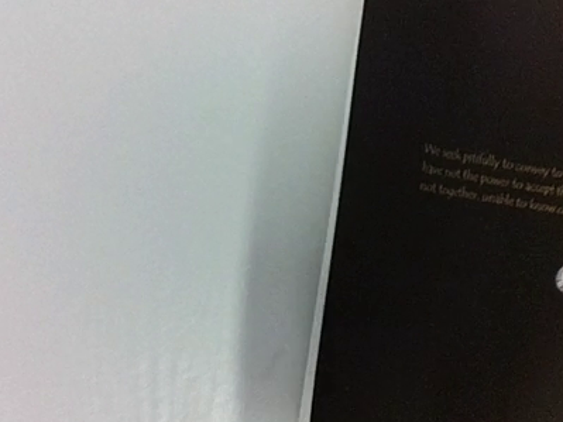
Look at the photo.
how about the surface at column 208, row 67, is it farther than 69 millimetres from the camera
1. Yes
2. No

1

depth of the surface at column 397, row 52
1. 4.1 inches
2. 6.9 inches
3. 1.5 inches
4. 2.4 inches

1

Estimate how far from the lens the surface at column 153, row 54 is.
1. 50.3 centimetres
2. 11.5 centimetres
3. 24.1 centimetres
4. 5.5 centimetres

2

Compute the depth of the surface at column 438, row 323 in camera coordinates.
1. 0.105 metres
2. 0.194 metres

1

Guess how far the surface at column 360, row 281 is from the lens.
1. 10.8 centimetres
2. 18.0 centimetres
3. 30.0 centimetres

1

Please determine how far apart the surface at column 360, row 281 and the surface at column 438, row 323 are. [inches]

0.8 inches.

